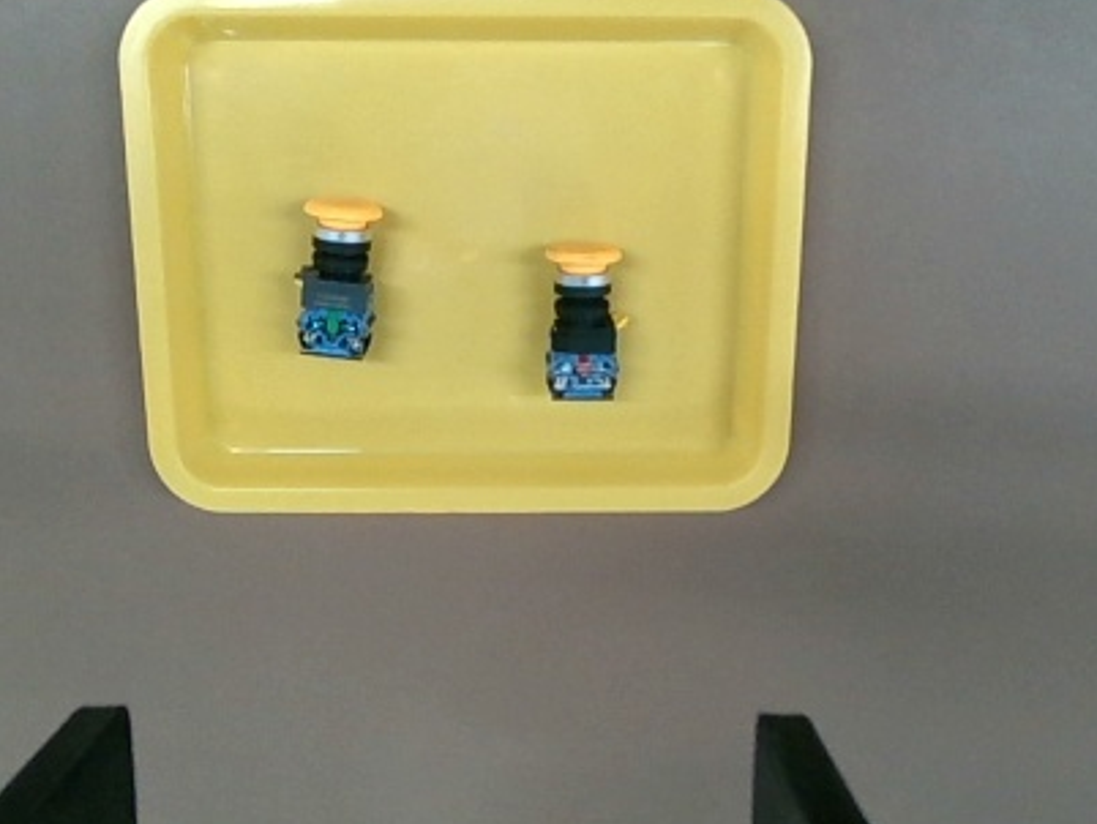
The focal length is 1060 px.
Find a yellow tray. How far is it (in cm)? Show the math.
Position in the image: (514, 121)
Endpoints: (135, 248), (798, 248)
Size in the image = 798 − 135 = 663 px
Real size ≈ 33.1 cm
Depth = focal length × real size / size in the image = 1060 × 33.1 / 663 = 52.9 cm
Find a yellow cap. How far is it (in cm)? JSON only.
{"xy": [339, 214], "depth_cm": 51.9}
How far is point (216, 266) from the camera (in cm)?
55.4
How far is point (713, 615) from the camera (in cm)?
59.8
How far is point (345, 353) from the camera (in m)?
0.537
